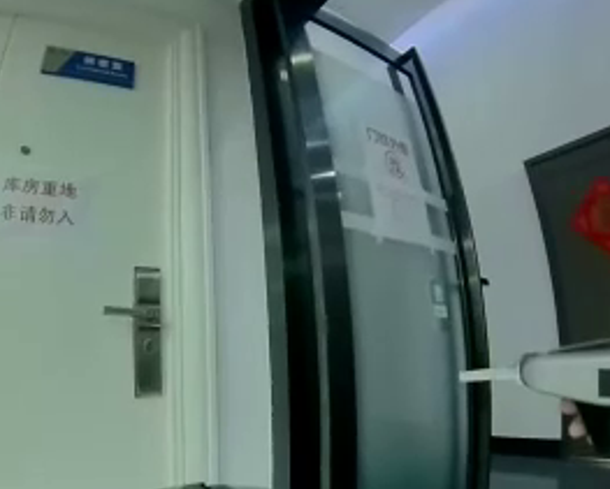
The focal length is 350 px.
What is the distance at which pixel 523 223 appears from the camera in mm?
3098

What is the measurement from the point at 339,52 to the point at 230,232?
113.7cm

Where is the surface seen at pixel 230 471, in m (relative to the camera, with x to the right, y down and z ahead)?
(-0.173, 0.604, 0.794)

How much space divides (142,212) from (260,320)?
477mm

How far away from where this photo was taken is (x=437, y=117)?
1886 mm

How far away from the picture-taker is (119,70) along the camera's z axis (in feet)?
3.449

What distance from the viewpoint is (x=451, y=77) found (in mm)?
3798

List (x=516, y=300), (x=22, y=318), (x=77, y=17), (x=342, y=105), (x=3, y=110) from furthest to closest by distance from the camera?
1. (x=516, y=300)
2. (x=342, y=105)
3. (x=77, y=17)
4. (x=3, y=110)
5. (x=22, y=318)

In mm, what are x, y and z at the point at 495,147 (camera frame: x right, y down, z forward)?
(1820, -946, 3343)

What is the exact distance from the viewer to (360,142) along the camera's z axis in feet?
4.659

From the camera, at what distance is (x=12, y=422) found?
1.692 ft

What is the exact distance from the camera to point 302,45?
4.786ft

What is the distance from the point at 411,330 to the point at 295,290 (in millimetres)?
476

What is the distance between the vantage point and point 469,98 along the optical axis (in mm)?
3605

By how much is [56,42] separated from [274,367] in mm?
1285

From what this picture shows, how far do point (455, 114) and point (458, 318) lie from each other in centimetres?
293.6

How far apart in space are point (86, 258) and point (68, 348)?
0.240 metres

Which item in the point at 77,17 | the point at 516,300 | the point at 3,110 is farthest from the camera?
the point at 516,300

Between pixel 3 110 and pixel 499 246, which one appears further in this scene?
pixel 499 246

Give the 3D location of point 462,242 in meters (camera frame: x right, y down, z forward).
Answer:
(0.718, -0.023, 1.622)

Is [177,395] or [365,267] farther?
[365,267]

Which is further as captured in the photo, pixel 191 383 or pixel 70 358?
pixel 191 383

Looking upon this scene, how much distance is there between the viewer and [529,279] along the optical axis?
2985mm
